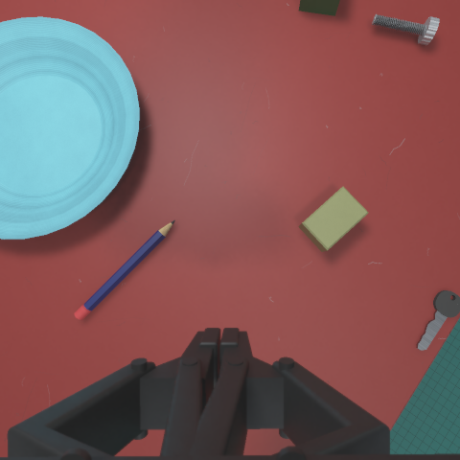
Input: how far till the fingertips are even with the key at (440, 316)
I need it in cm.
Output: 10.5 cm
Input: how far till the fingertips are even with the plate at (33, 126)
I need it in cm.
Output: 13.9 cm
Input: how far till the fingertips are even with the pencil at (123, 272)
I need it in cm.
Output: 11.3 cm
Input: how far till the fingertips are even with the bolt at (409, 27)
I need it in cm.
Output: 13.3 cm
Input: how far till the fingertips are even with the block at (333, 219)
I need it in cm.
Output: 9.9 cm
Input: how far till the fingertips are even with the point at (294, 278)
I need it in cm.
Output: 11.6 cm
